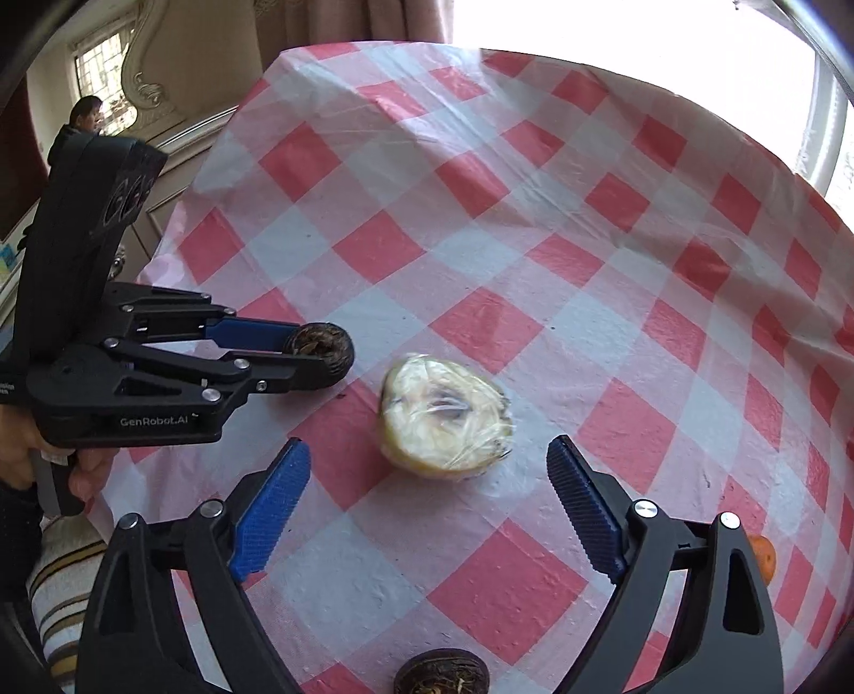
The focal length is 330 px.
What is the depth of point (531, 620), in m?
0.111
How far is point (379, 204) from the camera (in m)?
0.260
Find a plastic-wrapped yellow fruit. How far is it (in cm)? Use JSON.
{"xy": [446, 419], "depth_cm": 13.6}
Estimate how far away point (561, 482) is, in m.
0.099
